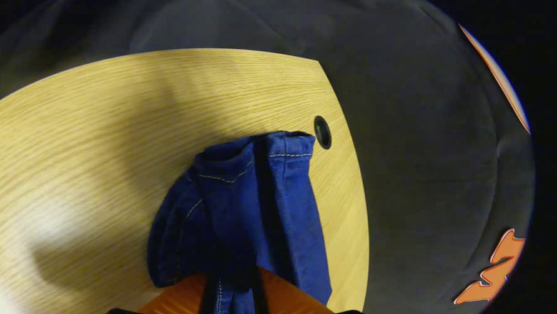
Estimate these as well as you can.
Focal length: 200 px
[request] Identify whichever of the spot at [167, 49] and the spot at [95, 187] lies farther from the camera.
[reply] The spot at [167, 49].
[request] Tell me by how much the spot at [394, 207] is farther from the camera than the spot at [332, 47].
[reply] 6cm.
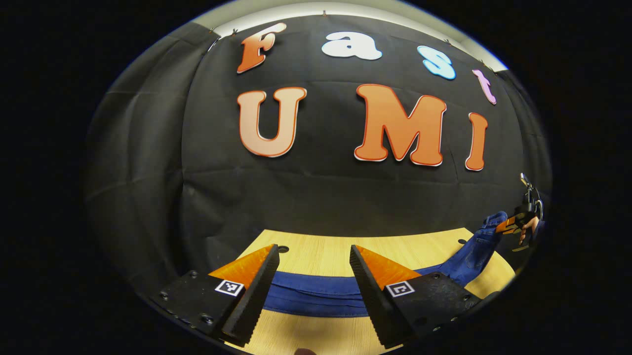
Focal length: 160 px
[request] Identify whichever of the jeans at [316, 296] and the table at [321, 251] lies farther from the camera.
[reply] The table.
[request] Tell me by how much the spot at [209, 252] is farther from the camera than the spot at [398, 149].
[reply] 9cm.
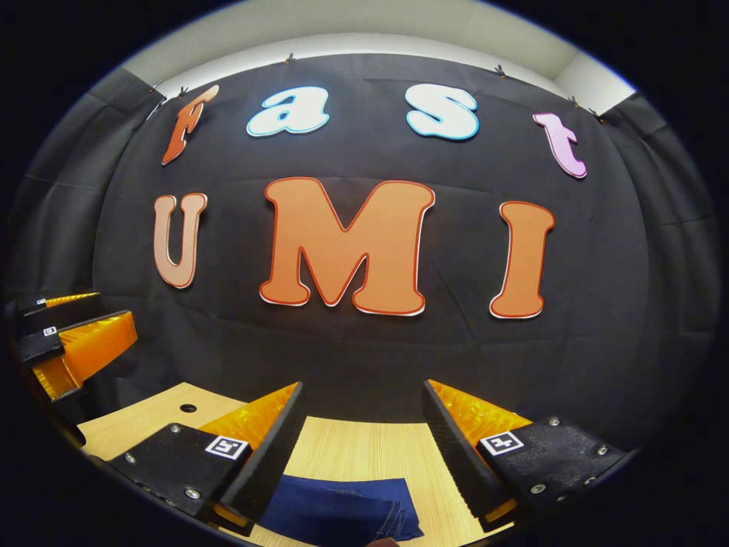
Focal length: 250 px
[request] Tell me by how much the spot at [194, 377] is farther from the camera than the spot at [364, 294].
[reply] 9cm.
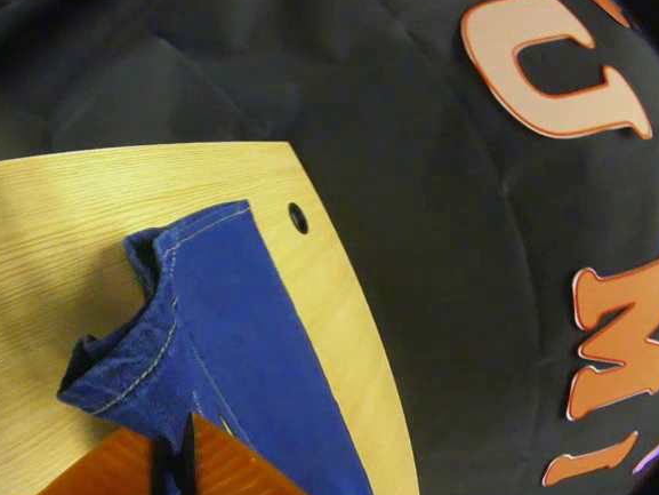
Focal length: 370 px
[request] Tell me by how much the spot at [372, 253] is farther from the camera than the jeans at [222, 327].
[reply] 43cm.
